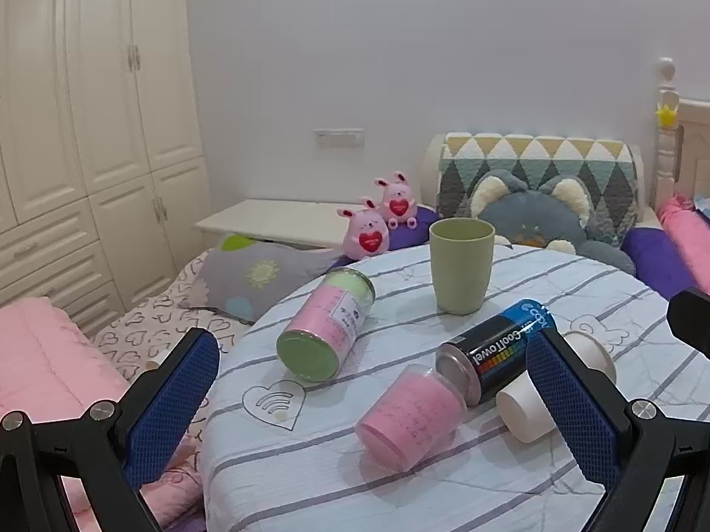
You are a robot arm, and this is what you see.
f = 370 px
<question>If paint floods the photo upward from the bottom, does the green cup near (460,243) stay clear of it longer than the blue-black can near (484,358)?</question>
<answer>yes</answer>
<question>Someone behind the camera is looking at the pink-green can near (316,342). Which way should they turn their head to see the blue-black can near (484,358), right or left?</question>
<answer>right</answer>
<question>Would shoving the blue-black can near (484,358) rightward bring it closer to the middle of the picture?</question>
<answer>no</answer>
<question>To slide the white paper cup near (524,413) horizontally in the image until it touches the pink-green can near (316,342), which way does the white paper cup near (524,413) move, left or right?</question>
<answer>left</answer>
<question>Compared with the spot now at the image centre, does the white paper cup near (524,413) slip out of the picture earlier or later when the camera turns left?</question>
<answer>earlier</answer>
